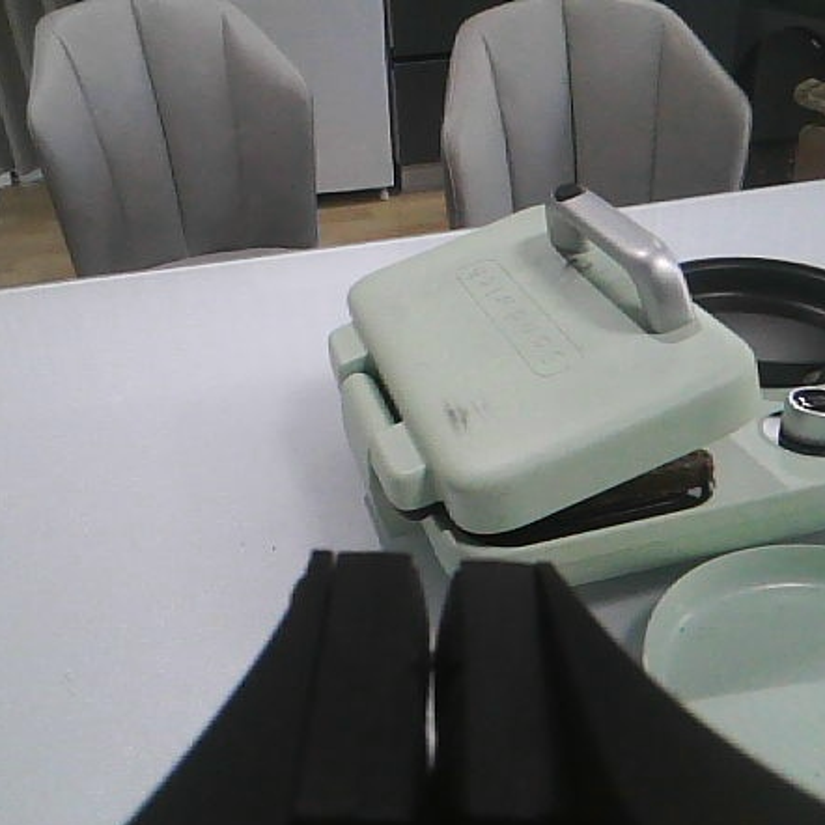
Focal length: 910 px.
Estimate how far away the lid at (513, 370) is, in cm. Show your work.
True span ≈ 18.3 cm
Endpoints: (361, 438), (687, 294)
Apparent span = √((687 - 361)² + (438 - 294)²) = 356 px
Distance from the camera = focal length × true span / apparent span = 910 × 18.3 / 356 = 46.8 cm
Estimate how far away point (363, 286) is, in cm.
59.5
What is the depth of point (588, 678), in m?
0.084
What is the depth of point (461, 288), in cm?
55.4
